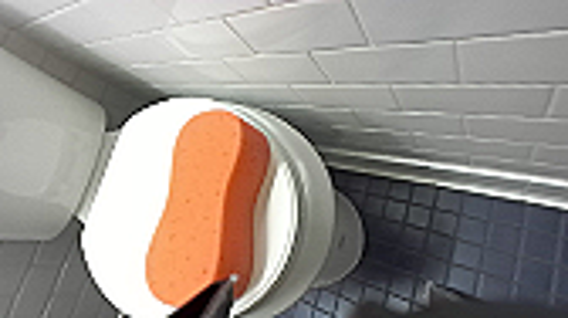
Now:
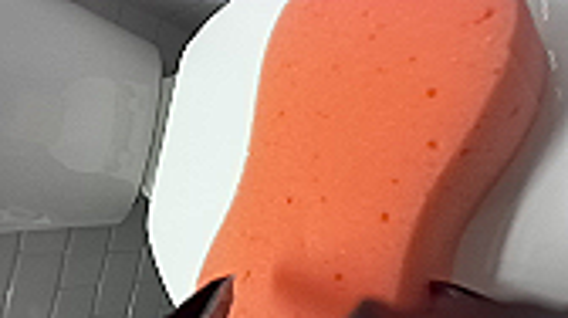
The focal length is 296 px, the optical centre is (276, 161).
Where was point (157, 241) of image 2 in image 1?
[85, 248]
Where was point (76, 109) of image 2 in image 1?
[34, 151]
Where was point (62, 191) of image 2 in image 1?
[9, 209]
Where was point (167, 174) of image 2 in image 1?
[99, 202]
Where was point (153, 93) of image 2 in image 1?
[96, 141]
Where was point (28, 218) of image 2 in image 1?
out of view
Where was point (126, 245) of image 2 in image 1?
[44, 261]
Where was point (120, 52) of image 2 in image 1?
[74, 112]
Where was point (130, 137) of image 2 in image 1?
[71, 172]
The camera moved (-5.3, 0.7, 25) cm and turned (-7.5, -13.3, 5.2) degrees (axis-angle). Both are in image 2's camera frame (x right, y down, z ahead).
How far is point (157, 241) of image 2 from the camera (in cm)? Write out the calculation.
Match in image 1: (85, 248)
Lens distortion: small
With the camera's turn undone = (85, 248) rotated by (7.5, 13.3, -5.2) degrees = (181, 212)
Parallax in y = 212 − 241 = -29 px
Pixels from centre = 212 − 161 = 51 px
Depth = (focal length × move down − pixels from centre × move ahead) / parallax = (296 × 0.7 − 51 × 25) / (-29) = (207.2 − 1275) / (-29) = -1067.8 / (-29) = 36.8 cm
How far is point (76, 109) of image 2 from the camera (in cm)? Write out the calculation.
Match in image 1: (34, 151)
Lens distortion: small
With the camera's turn undone = (34, 151) rotated by (7.5, 13.3, -5.2) degrees = (129, 132)
Parallax in x = 129 − 76 = 53 px
Pixels from centre = 129 − 276 = -147 px
Depth = (focal length × move right − pixels from centre × move ahead) / parallax = (296 × (-5.3) − (-147) × 25) / 53 = (-1568.8 − (-3675)) / 53 = 2106.2 / 53 = 39.7 cm
